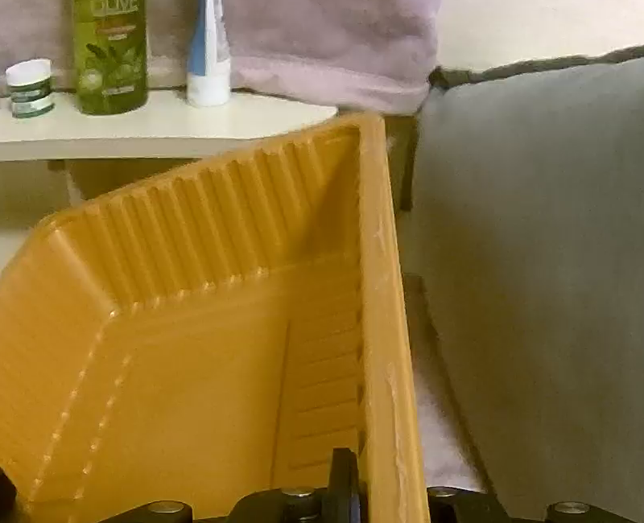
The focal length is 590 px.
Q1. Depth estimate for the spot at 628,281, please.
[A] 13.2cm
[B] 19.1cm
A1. B

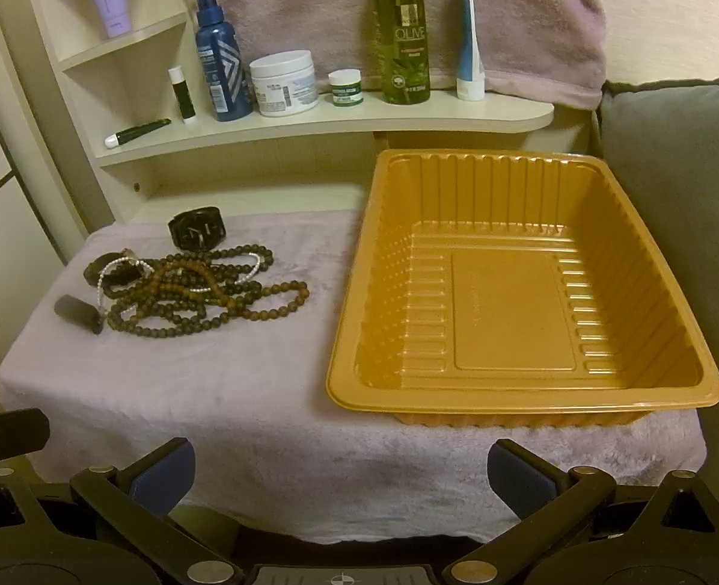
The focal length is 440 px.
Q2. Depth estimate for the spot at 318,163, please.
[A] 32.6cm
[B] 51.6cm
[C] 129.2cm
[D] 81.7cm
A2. B

